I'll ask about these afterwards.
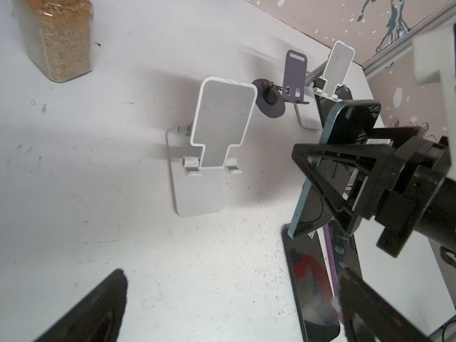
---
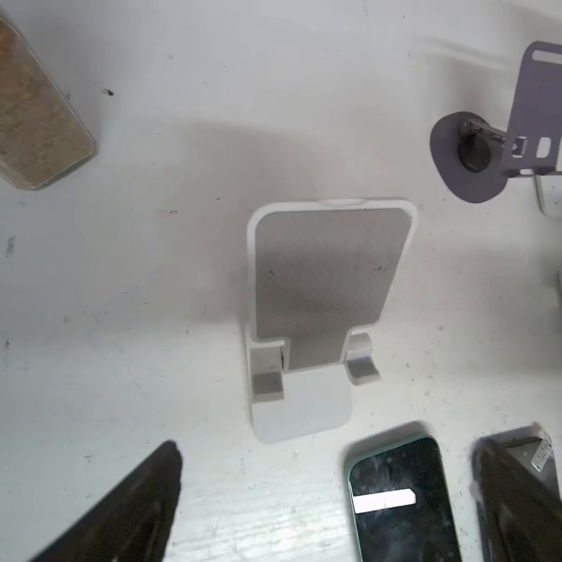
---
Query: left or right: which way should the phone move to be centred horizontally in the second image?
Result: left
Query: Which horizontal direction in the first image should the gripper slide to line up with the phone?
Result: right
